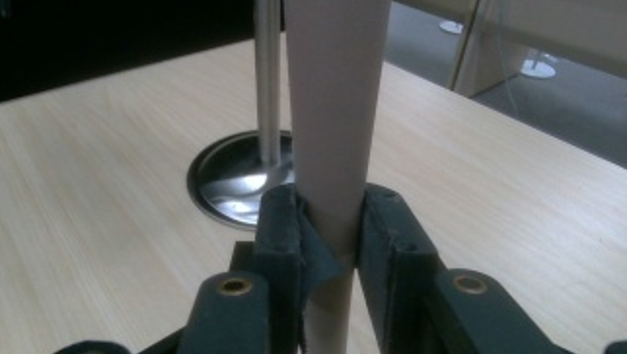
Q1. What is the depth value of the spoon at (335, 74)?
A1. Depth: 7.1cm.

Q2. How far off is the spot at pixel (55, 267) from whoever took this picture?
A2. Its depth is about 28.4cm.

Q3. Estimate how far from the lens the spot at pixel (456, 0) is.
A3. Approximately 172.5cm.

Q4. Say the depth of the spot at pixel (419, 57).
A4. It's roughly 223.1cm from the lens.

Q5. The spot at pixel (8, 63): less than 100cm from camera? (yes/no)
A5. yes

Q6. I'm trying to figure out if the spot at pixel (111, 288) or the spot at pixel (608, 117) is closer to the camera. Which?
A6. Should be the spot at pixel (111, 288).

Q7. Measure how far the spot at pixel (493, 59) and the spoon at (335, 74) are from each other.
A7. approx 200.7cm

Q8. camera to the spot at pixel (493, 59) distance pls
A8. Somewhere near 186.4cm.

